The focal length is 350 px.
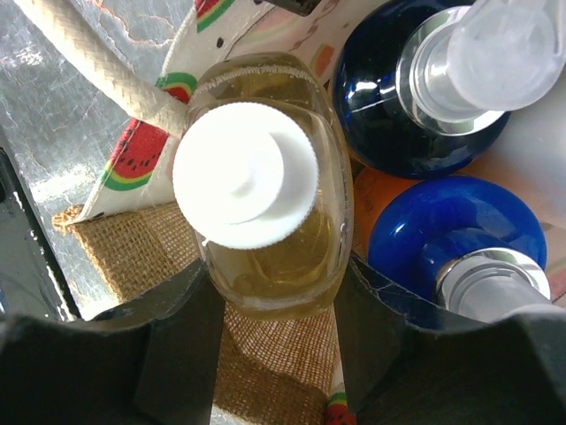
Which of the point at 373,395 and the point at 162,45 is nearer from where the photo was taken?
the point at 373,395

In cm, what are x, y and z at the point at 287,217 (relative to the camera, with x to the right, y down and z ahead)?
(0.1, 0.1, 7.7)

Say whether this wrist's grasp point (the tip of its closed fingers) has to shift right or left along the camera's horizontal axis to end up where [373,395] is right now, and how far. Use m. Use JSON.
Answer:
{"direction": "right", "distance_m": 0.024}

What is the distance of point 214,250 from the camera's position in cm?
10.1

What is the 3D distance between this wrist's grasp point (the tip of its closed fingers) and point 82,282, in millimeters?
232

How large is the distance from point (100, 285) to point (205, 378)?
0.235 meters

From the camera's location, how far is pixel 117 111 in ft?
0.865

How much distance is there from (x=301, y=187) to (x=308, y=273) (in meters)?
0.035

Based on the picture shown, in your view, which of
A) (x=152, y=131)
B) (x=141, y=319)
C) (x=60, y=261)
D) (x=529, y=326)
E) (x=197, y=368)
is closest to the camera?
(x=529, y=326)

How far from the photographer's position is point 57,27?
8.4 cm

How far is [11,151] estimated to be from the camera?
0.285 meters

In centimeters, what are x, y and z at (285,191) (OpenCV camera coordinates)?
(0.1, -0.5, 7.6)

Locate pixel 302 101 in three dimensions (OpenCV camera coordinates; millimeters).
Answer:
(6, -33, 102)

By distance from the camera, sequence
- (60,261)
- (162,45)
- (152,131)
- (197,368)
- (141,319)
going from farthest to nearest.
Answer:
(60,261), (162,45), (152,131), (197,368), (141,319)

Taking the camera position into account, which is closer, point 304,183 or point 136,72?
point 304,183

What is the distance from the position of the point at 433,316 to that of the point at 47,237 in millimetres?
325

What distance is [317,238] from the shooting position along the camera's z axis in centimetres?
10.1

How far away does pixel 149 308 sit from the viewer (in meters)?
0.080

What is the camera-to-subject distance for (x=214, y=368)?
0.383 feet

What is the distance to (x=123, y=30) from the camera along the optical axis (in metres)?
0.251

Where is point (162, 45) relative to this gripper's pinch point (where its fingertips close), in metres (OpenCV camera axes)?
(-0.086, -0.139, 0.099)

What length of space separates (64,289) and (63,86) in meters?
0.173

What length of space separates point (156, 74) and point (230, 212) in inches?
8.74

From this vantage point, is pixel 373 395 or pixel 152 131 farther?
pixel 152 131

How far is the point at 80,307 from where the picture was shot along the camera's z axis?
0.997 feet

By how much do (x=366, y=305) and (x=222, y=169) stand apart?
1.95 inches

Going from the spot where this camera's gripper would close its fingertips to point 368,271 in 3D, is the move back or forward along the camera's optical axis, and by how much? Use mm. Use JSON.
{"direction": "back", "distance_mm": 42}
